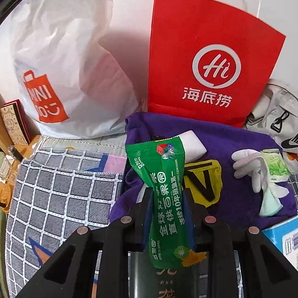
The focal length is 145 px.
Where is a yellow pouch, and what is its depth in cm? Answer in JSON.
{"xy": [205, 178], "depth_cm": 22.1}
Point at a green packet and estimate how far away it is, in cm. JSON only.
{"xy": [167, 192], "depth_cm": 11.8}
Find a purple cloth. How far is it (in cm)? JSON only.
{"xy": [235, 142], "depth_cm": 30.4}
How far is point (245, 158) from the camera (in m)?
0.232
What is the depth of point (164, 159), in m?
0.131
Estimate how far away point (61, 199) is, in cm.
19.1
